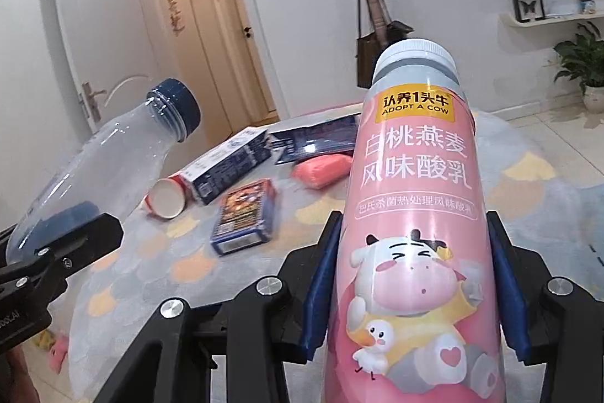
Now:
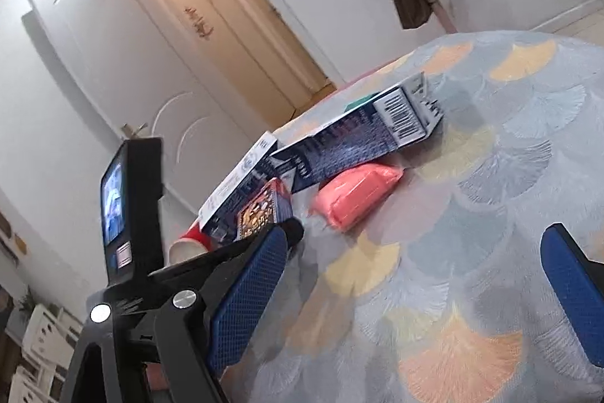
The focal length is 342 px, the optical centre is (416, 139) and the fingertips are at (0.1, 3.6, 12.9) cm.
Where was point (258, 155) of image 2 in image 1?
[247, 139]
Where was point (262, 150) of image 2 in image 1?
[250, 136]
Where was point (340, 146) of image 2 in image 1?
[323, 138]
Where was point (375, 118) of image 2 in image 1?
[353, 126]
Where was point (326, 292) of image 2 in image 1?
[296, 223]
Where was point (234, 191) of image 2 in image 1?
[226, 158]
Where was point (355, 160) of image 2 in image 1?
[330, 150]
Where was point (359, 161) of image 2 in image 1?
[333, 151]
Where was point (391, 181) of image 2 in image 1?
[353, 167]
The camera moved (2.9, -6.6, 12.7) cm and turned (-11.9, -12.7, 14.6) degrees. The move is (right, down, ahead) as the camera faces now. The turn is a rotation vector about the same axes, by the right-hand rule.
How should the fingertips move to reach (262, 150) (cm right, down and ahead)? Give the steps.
In image 1: (250, 136)
Lens distortion: too large to triangulate
Depth ≈ 33.4 cm
Right of the camera ≈ -16.2 cm
Down from the camera ≈ 1.2 cm
From the fingertips = (right, down, depth) − fingertips = (-16.2, 1.2, 33.4) − (0.1, 3.6, 12.9) = (-16.3, -2.4, 20.5) cm
Between the fingers? no
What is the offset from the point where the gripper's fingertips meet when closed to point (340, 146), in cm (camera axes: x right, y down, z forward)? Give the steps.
In image 1: (323, 138)
Lens distortion: small
With the camera's turn undone = (323, 138) rotated by (11.9, 12.7, -14.6) degrees = (393, 81)
Parallax in y = 81 − 146 = -65 px
Pixels from centre = 81 − 139 = -58 px
Depth = (focal length × move down − pixels from centre × move ahead) ÷ parallax = (342 × (-6.6) − (-58) × 12.7) ÷ (-65) = (-2257.2 − (-736.6)) ÷ (-65) = -1520.6 ÷ (-65) = 23.4 cm
Right of the camera ≈ -5.4 cm
Down from the camera ≈ 0.4 cm
From the fingertips = (right, down, depth) − fingertips = (-5.4, 0.4, 23.4) − (0.1, 3.6, 12.9) = (-5.5, -3.2, 10.5) cm
Between the fingers? no
